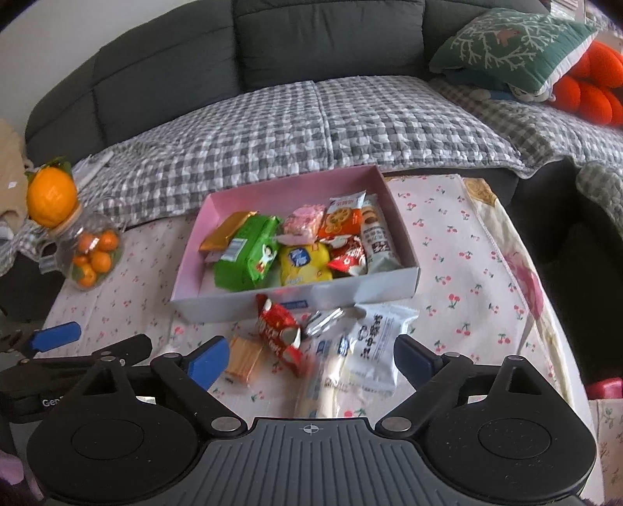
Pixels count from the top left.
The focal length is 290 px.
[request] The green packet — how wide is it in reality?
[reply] 53 millimetres.
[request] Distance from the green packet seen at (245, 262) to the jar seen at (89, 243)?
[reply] 315 millimetres.
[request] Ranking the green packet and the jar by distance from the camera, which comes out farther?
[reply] The jar.
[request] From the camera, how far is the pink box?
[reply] 282 millimetres.
